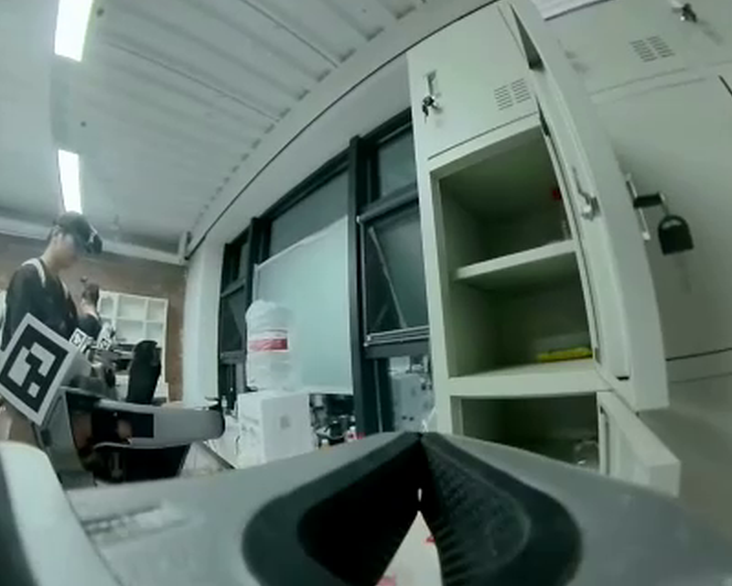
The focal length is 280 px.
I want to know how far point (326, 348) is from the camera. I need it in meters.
About 1.994 meters from the camera.
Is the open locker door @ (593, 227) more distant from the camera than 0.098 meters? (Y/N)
Y
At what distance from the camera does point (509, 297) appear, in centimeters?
About 76.5 centimeters from the camera.
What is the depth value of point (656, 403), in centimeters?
The camera is 9.5 centimeters from point (656, 403).
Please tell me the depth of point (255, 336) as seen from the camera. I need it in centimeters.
Roughly 143.2 centimeters from the viewpoint.
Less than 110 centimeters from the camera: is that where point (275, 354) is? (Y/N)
N
